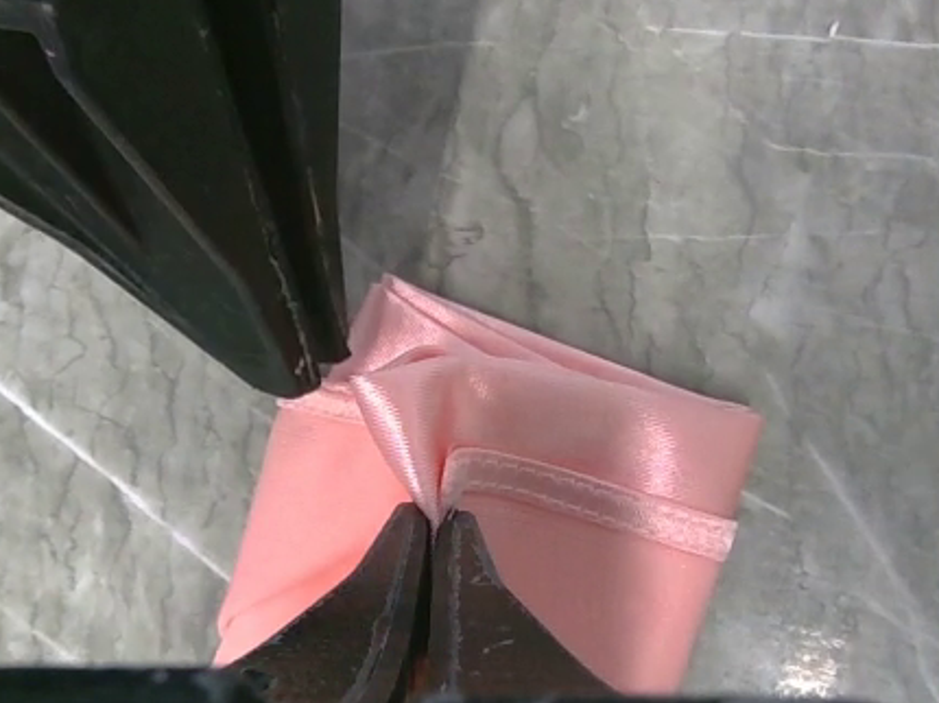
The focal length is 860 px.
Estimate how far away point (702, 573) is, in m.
0.17
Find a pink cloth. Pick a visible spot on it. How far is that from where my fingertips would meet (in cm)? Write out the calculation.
Where the fingertips would meet: pixel (441, 530), depth ~ 14.9 cm
Pink cloth: pixel (597, 472), depth ~ 16.2 cm
Ahead = object depth - fingertip depth = 16.2 - 14.9 = 1.3 cm
Right of the fingertips ~ 2.9 cm
Down from the fingertips ~ -0.9 cm
Total distance = sqrt(ahead**2 + right**2 + down**2) = sqrt(1.3**2 + 2.9**2 + (-0.9)**2) = 3.3 cm
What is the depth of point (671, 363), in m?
0.17
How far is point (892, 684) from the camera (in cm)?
16.6
